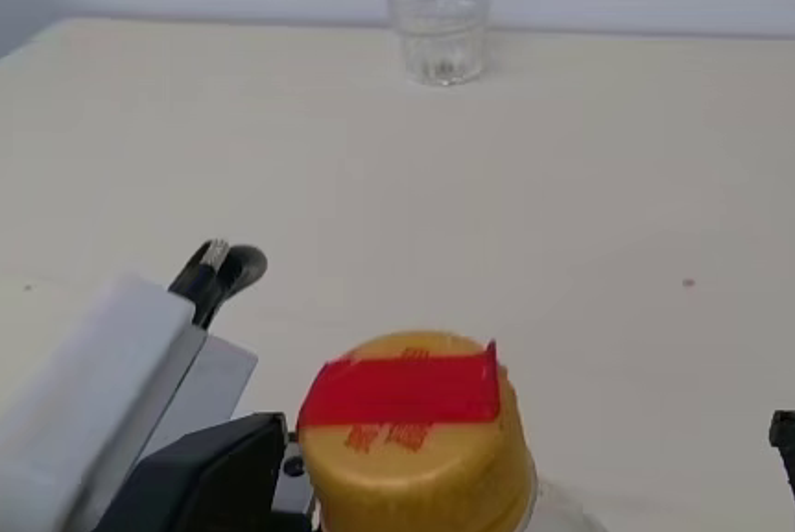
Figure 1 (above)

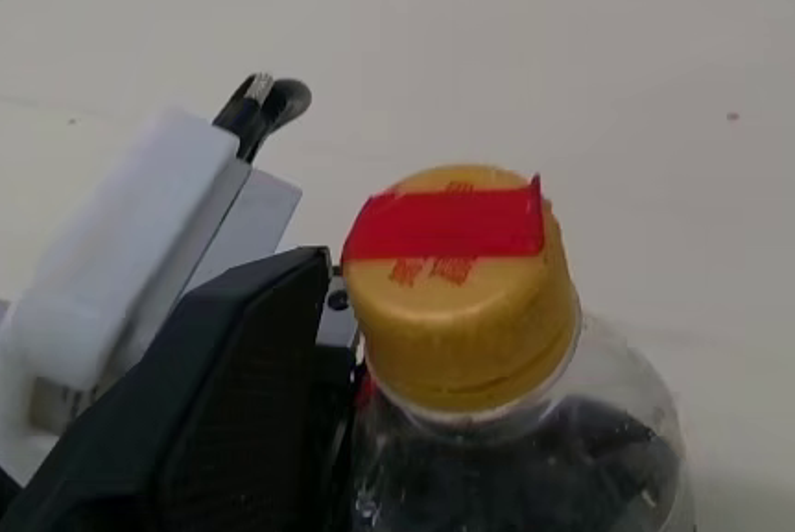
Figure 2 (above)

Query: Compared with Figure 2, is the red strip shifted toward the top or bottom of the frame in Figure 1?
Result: Bottom
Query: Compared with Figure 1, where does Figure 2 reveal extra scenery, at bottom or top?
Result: Bottom
